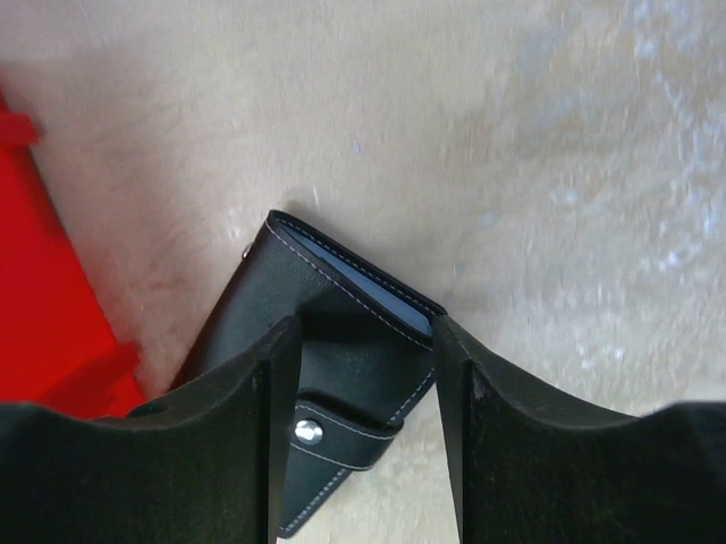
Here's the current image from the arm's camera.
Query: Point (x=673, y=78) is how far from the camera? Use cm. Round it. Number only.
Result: 13
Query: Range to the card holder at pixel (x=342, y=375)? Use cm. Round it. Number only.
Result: 15
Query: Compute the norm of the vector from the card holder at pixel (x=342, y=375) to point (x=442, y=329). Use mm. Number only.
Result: 42
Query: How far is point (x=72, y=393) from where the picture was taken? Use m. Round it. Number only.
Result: 0.15
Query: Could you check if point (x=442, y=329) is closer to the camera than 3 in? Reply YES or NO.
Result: NO
